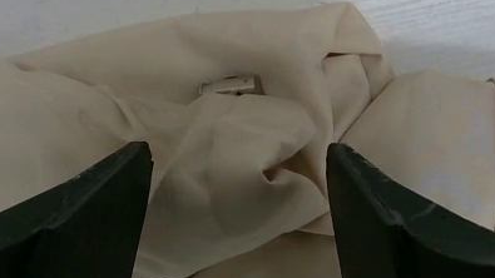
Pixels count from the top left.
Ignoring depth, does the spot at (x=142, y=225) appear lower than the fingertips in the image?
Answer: yes
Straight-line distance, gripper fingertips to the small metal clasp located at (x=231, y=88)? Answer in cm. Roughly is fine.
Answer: 4 centimeters
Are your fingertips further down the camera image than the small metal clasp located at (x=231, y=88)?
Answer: yes
